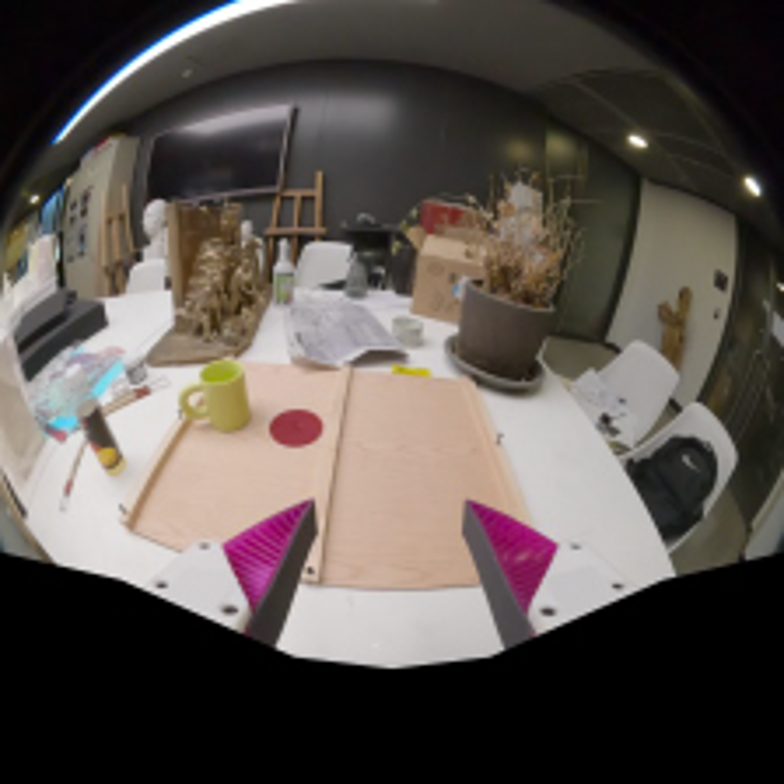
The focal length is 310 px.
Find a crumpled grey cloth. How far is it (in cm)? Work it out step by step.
Pixel: (351, 334)
Edges: (288, 329), (386, 329)
Apparent size = 386 - 288 = 98 px
Actual size ≈ 26.9 cm
Depth = focal length * actual size / apparent size = 310 * 26.9 / 98 = 85.1 cm
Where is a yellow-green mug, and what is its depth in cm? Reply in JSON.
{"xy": [222, 397], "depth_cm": 41.4}
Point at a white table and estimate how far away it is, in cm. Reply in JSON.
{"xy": [386, 617], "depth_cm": 26.0}
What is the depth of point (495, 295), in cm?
67.5
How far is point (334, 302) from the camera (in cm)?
99.3
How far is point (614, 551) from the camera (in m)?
0.328
